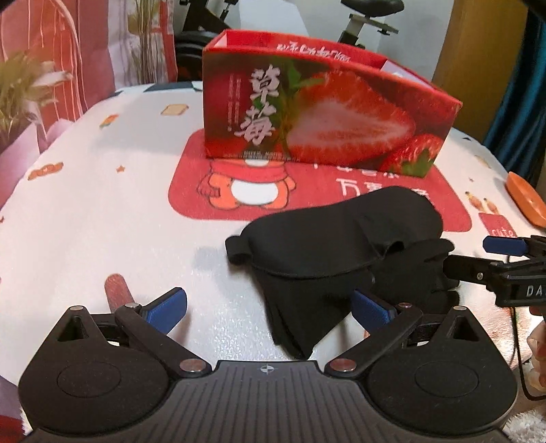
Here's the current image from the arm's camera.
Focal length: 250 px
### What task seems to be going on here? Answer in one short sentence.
The gripper seems to be handling or folding a piece of dark cloth on a table.

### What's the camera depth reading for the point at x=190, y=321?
16.4 centimeters

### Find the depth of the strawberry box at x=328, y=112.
24.7 centimeters

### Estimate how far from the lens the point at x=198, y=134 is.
32.4 centimeters

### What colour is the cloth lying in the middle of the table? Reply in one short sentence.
The cloth is black.

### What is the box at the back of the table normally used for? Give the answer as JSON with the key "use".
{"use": "holding or storing things"}

